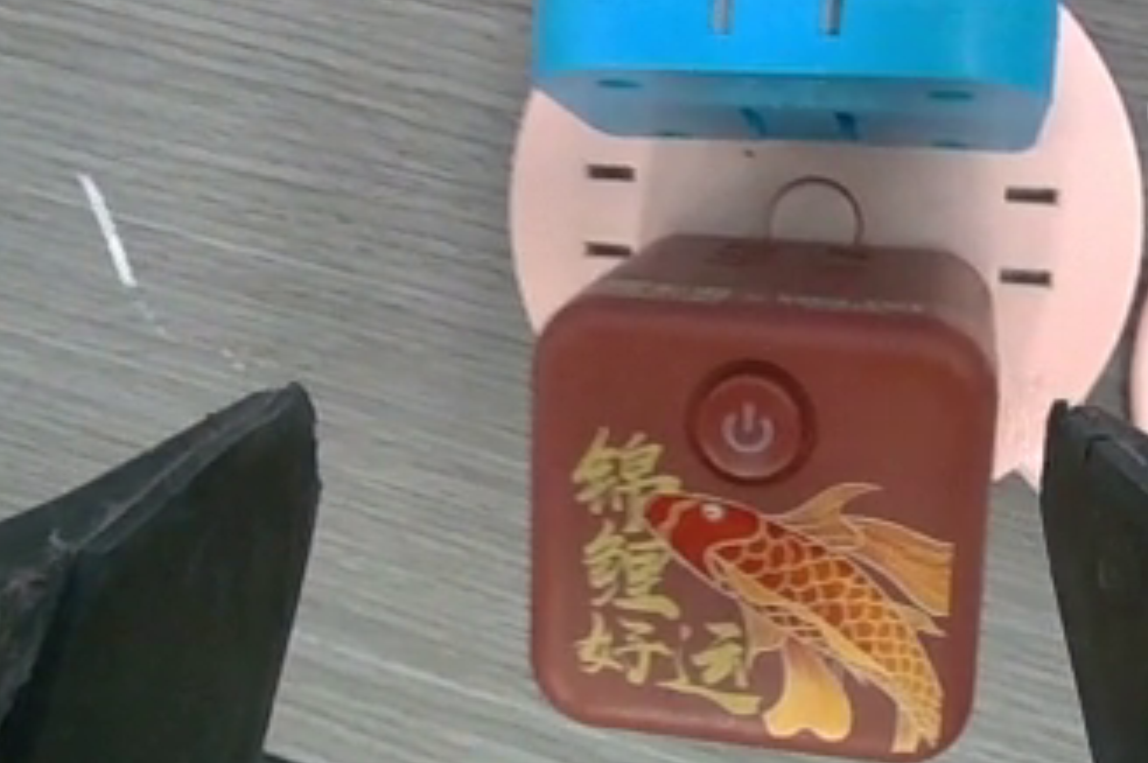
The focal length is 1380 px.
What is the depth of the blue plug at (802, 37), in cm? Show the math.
Actual span ≈ 6.1 cm
Opposite edges: (533, 27), (1054, 47)
Apparent span = √((1054 − 533)² + (47 − 27)²) = 521 px
Distance = focal length × actual span ÷ apparent span = 1380 × 6.1 ÷ 521 = 16.2 cm
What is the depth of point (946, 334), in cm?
16.0
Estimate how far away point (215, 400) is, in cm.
27.5
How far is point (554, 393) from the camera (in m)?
0.167
